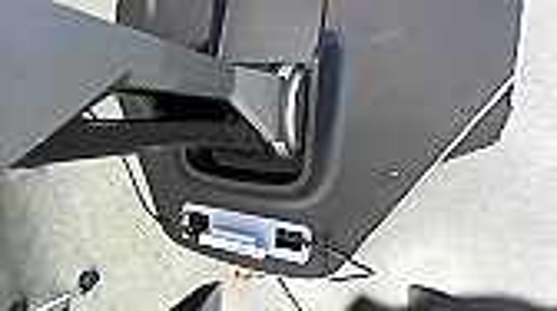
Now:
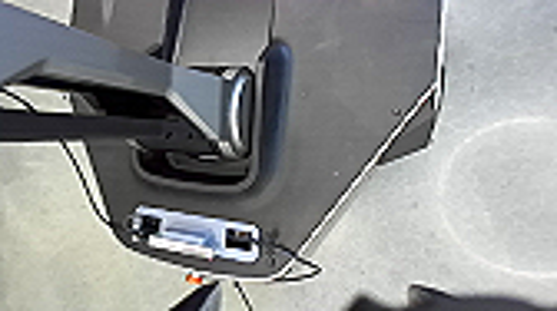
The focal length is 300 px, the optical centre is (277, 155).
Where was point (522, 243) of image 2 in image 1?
out of view
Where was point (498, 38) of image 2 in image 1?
out of view
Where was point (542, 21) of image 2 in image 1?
out of view
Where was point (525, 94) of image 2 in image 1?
out of view
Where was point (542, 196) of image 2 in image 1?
out of view
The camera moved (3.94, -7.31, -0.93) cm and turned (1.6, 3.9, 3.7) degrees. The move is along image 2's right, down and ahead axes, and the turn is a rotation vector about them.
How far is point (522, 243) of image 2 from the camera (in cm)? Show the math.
In image 1: out of view, so can't triangulate
Depth by eye: about 61.2 cm
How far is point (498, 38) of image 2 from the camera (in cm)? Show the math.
In image 1: out of view, so can't triangulate
Depth by eye: about 59.2 cm
